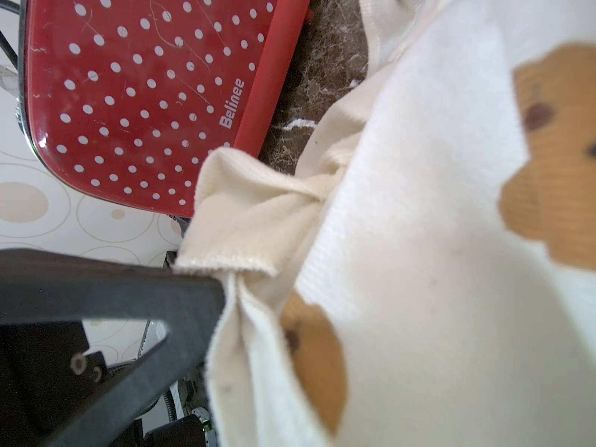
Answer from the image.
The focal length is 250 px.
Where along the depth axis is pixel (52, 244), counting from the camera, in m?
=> 0.39 m from the camera.
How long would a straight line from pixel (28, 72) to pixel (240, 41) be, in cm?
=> The distance is about 16 cm.
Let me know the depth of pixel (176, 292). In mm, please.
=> That's 65 mm.
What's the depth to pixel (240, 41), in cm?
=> Somewhere near 22 cm.
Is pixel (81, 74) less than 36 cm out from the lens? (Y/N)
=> Y
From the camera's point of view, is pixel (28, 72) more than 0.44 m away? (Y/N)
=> N
